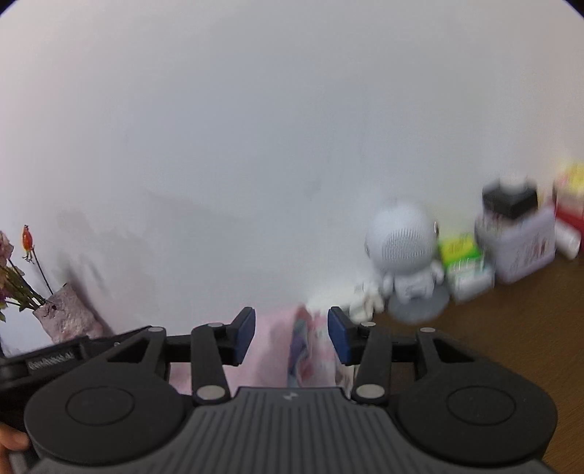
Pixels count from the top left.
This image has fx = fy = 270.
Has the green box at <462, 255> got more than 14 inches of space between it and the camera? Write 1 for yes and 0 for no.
0
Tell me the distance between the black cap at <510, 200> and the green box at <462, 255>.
3.5 inches
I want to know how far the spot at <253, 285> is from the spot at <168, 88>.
12.2 inches
